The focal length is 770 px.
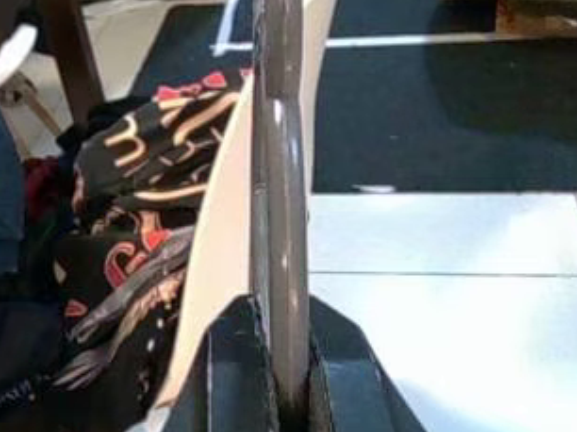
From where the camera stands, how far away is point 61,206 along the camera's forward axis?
0.632m

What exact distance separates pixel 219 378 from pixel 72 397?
0.510 metres

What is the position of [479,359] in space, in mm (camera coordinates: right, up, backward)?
(265, -203, -1130)

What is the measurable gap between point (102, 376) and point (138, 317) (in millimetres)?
48

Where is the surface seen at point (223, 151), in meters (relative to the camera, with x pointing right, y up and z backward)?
(-0.041, 0.038, -0.467)

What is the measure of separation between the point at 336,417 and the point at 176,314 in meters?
0.488

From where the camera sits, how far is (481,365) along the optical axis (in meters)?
1.122

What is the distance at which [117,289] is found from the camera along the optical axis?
584 mm

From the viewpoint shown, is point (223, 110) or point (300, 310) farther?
point (223, 110)

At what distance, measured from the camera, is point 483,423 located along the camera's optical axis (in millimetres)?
1049

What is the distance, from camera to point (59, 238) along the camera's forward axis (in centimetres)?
60.9

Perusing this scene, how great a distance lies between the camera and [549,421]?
104.0 cm

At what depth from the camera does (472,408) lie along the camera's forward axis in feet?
3.499

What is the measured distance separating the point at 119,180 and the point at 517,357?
2.394 ft

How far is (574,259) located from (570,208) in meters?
0.120

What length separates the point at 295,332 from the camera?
0.085 meters

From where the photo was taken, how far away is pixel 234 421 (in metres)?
0.076

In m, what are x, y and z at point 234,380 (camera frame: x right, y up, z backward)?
(-0.006, -0.017, -0.081)
